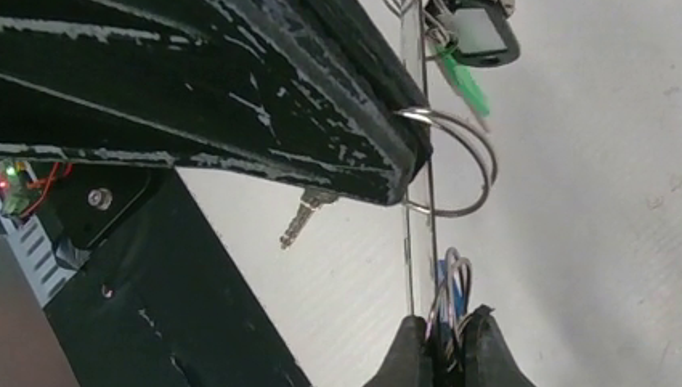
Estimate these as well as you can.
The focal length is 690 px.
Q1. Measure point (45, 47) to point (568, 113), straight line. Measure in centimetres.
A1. Looks like 26.1 centimetres.

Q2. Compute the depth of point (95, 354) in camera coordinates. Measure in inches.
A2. I'd say 16.9 inches.

